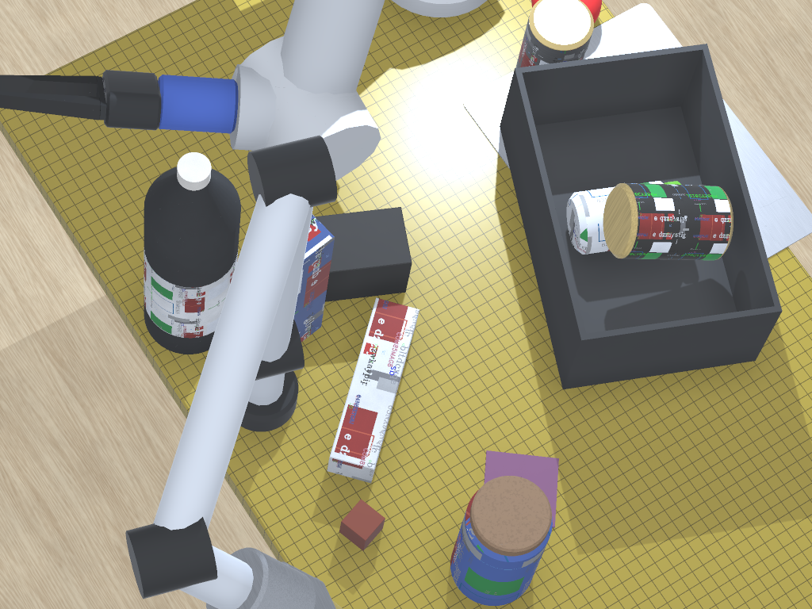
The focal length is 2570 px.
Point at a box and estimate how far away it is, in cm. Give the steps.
Pixel: (373, 390)
Edges: (348, 477), (397, 303)
Size in the image = √((397 - 348)² + (477 - 303)²) = 181 px
Real size ≈ 18.1 cm
Distance = focal length × real size / size in the image = 2570 × 18.1 / 181 = 257.0 cm
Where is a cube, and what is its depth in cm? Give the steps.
Pixel: (361, 525)
Edges: (350, 539), (373, 510)
Size in the image = √((373 - 350)² + (539 - 510)²) = 37 px
Real size ≈ 3.6 cm
Distance = focal length × real size / size in the image = 2570 × 3.6 / 37 = 250.1 cm
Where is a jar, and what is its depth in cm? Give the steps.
Pixel: (501, 540)
Edges: (460, 527), (542, 554)
Size in the image = √((542 - 460)² + (554 - 527)²) = 86 px
Real size ≈ 7.8 cm
Distance = focal length × real size / size in the image = 2570 × 7.8 / 86 = 233.1 cm
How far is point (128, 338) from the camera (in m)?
3.35
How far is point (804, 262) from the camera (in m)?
3.49
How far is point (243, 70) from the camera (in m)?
2.52
